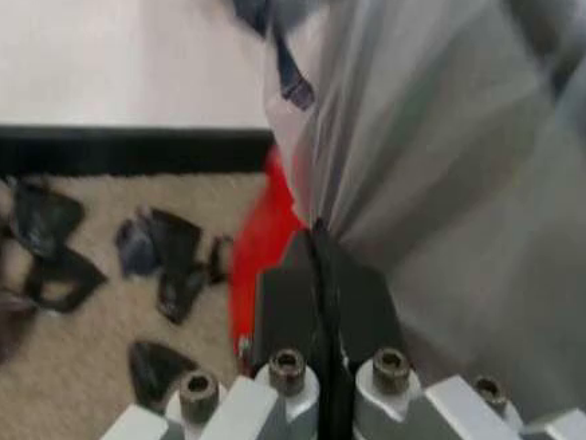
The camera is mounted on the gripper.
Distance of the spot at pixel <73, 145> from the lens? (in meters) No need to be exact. 0.43 m
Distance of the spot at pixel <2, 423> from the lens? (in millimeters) 319 mm
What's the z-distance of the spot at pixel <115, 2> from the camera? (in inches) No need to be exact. 14 in
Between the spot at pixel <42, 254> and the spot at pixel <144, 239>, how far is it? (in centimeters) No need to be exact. 9 cm
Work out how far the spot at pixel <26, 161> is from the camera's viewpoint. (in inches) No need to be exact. 16 in
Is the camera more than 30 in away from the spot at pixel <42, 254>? no
